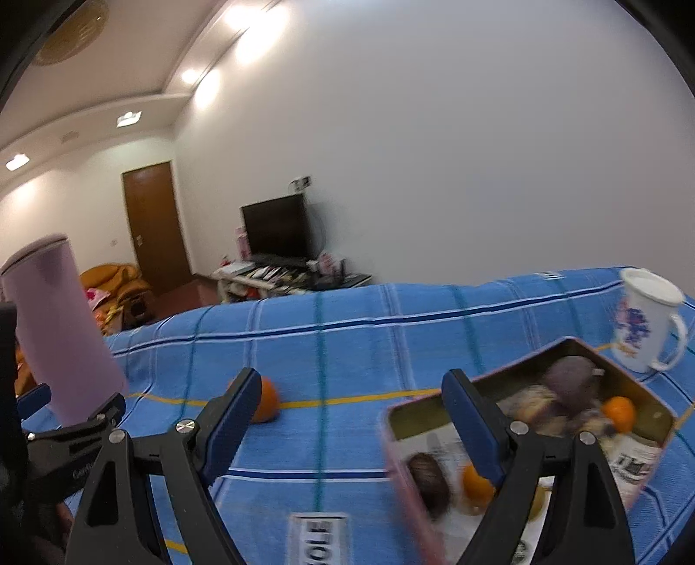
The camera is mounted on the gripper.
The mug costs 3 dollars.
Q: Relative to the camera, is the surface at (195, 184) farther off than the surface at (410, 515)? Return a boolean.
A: true
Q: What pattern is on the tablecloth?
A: It has stripes crossing a blue background.
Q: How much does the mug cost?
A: The mug costs 3 dollars.
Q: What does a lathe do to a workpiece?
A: Spins it for shaping
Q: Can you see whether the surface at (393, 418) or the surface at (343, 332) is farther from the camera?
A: My answer is the surface at (343, 332).
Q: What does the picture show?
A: A gripper's dark fingers are over a table with a blue cloth, a box of fruit, a mug and a pink cylinder, in a room with a television and a door.
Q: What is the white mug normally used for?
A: Drinking hot drinks
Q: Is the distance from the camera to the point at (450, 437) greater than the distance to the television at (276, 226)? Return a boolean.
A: false
